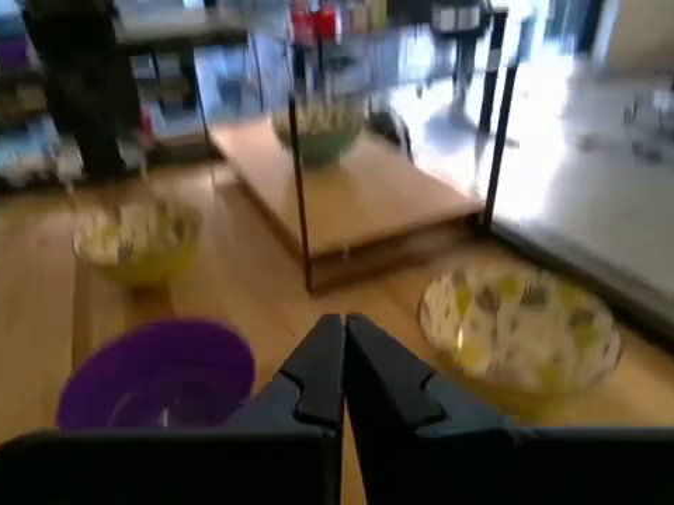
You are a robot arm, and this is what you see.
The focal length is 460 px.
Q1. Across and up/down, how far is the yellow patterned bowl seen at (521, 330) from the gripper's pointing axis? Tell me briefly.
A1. Go 14.4cm right and 11.1cm down.

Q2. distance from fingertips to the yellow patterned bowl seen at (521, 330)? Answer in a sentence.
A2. The yellow patterned bowl seen at (521, 330) sits 26.6cm from the gripper's fingertips.

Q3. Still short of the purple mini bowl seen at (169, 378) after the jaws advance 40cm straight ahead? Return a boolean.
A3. false

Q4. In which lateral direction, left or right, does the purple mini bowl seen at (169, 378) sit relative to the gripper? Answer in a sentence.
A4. Relative to the end effector, the purple mini bowl seen at (169, 378) falls on the left.

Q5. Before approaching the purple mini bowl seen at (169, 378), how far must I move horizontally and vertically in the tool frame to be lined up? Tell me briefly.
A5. The gripper should go 10.9cm left and 14.5cm down.

